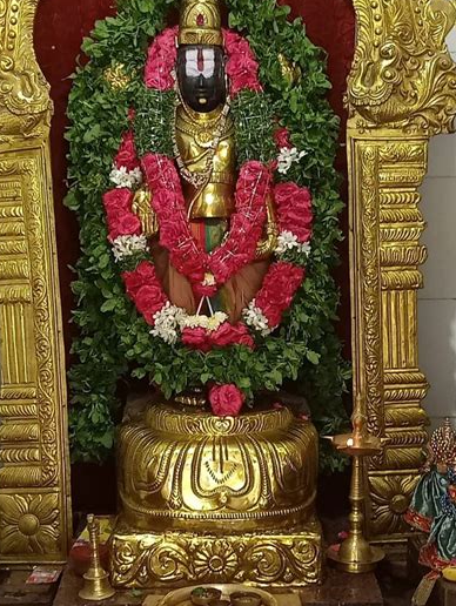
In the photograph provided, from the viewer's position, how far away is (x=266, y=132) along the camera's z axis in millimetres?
4482

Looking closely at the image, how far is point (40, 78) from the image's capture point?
15.1ft

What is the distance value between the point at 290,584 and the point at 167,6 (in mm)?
2161

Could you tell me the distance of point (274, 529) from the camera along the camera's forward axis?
4370 mm

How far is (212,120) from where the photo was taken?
4606 mm

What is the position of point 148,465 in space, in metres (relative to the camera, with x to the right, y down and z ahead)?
(-0.28, 0.57, 4.38)

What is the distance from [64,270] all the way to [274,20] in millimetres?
1280

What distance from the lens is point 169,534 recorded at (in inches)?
171

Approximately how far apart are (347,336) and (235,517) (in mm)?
1033

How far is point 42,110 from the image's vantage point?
4.60m

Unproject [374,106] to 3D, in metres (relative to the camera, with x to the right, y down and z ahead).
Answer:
(0.54, -0.73, 4.61)

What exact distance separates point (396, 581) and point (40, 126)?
2.17 meters

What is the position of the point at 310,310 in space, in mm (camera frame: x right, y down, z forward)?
(314, 29, 4699)

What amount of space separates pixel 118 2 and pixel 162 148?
24.8 inches

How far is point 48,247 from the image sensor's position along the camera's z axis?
184 inches

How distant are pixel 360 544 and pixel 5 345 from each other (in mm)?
1533

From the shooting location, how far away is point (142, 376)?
15.2 feet

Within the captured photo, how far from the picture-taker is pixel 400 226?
4717 millimetres
